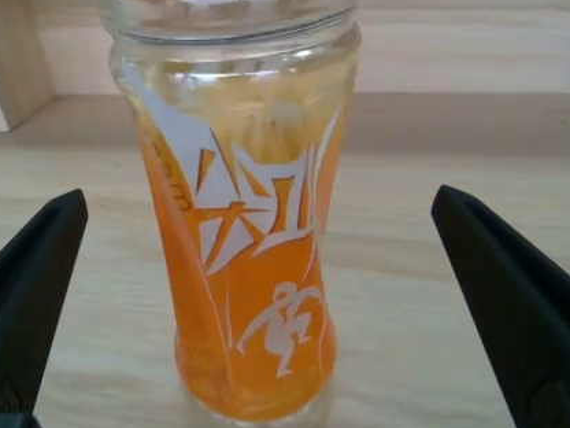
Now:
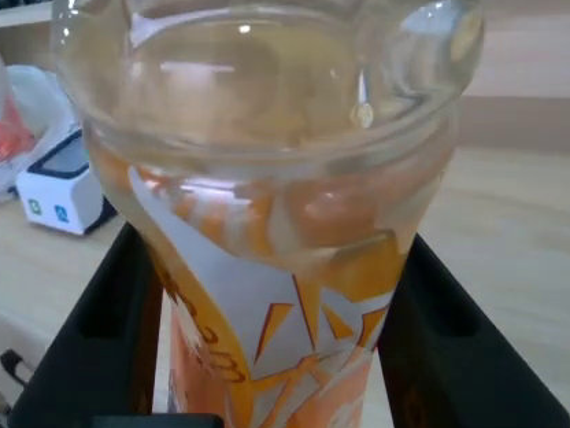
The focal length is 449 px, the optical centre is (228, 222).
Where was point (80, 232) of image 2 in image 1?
out of view
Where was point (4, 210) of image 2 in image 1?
out of view
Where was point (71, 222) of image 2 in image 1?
out of view
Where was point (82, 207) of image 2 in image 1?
out of view
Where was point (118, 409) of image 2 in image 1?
on the gripper
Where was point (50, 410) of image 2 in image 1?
on the gripper
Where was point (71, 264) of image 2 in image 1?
out of view
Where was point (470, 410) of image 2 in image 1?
on the gripper
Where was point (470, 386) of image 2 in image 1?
on the gripper
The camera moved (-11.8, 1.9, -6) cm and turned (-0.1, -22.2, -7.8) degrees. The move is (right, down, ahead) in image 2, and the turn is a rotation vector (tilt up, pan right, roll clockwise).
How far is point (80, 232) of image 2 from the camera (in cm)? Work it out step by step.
Same point in image 1: out of view, so can't triangulate
Estimated depth ≈ 45.1 cm
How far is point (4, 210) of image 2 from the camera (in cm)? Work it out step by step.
Same point in image 1: out of view, so can't triangulate
Estimated depth ≈ 55.2 cm
